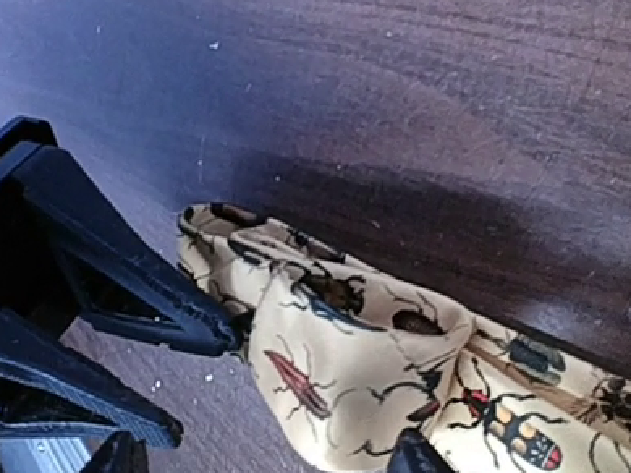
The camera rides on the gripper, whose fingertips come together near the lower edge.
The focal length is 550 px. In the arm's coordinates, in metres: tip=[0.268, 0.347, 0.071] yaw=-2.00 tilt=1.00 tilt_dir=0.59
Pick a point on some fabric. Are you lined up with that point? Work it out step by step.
Fabric: pixel (594, 465)
Where the gripper would land if lowered straight down: (325, 435)
Offset right in the image ≈ 0.045 m
Offset up in the image ≈ -0.008 m
Image right, in the arm's axes = (cos(yaw), sin(yaw)) = (cos(-2.00), sin(-2.00)) = (-0.416, -0.909)
Image up, in the arm's axes = (-sin(yaw), cos(yaw)) = (0.909, -0.416)
Move = offset right · image right + offset up · image up = 0.045 · (-0.416, -0.909) + (-0.008) · (0.909, -0.416) = (-0.026, -0.038) m
Goal = tip + move = (0.268, 0.347) + (-0.026, -0.038) = (0.242, 0.309) m
Distance to move = √((-0.026)² + (-0.038)²) = 0.046 m
Lined up (within 0.02 m)? 0.046 ≥ 0.02, so no
